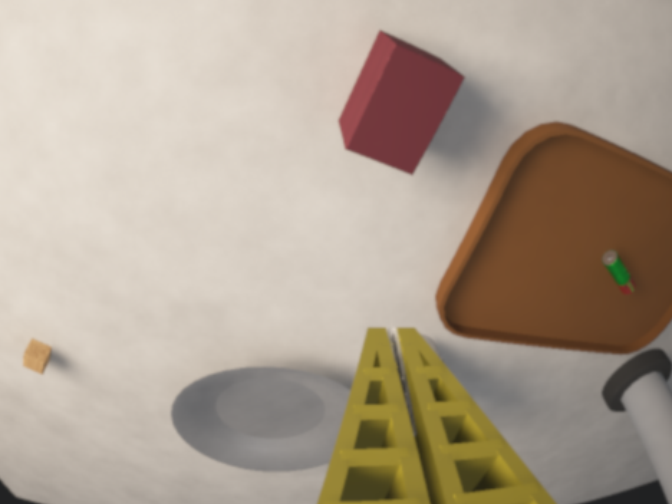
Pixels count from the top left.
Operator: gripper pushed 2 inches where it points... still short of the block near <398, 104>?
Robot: yep
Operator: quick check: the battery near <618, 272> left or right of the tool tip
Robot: right
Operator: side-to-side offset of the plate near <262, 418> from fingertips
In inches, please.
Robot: left 2.1 inches
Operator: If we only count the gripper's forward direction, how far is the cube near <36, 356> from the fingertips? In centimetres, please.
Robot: about 15.8 centimetres
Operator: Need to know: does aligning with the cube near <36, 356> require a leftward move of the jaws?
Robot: yep
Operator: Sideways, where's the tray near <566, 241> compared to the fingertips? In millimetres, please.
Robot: right 178 millimetres
